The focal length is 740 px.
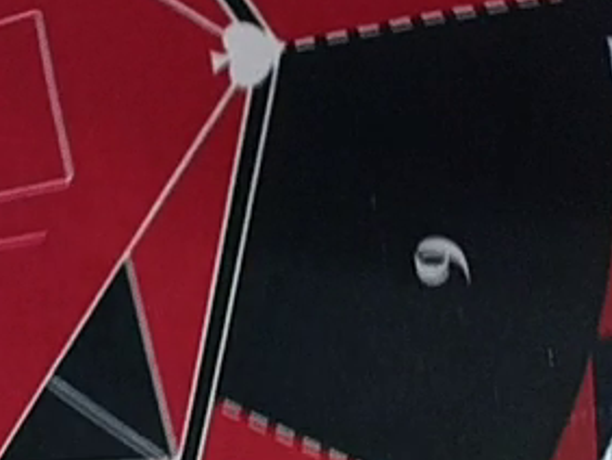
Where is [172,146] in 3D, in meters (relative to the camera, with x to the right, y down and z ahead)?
(-0.032, -0.020, 0.177)

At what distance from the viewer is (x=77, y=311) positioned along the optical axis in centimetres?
18.7

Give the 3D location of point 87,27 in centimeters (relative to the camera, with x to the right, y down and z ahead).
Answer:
(-5.4, -5.0, 17.4)

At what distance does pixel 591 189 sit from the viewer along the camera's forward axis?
169 millimetres

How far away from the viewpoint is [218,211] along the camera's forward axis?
178 mm

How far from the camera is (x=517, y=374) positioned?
178mm

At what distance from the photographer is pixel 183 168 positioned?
177 mm

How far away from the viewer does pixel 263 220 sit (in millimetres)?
178

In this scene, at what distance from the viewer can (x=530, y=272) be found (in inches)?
6.84

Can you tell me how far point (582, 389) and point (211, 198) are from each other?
105 mm

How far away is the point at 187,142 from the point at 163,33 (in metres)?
0.03

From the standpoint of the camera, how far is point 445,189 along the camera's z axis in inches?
6.79

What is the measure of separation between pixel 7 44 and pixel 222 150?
6.4 centimetres

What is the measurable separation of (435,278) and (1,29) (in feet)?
0.42

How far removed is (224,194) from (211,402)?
55 mm

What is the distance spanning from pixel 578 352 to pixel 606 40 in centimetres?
7.6

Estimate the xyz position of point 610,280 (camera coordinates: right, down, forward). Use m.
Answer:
(0.075, 0.013, 0.172)

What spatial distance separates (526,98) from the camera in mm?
167
